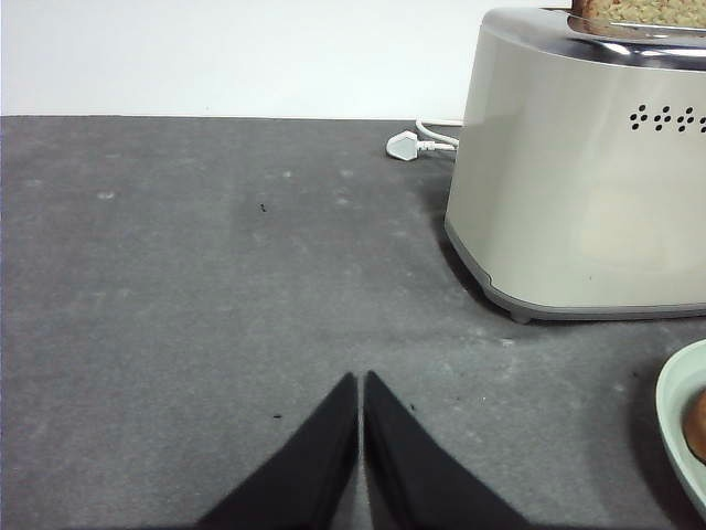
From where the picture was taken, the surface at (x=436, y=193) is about 532 mm away.
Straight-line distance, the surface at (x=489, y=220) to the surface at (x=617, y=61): 121 mm.
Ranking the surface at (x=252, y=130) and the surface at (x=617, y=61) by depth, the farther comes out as the surface at (x=252, y=130).
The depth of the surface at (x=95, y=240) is 407 mm.
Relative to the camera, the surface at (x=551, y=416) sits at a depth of 282 mm.
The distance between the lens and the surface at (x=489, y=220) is 339 mm.
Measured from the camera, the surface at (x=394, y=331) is 335 mm away.
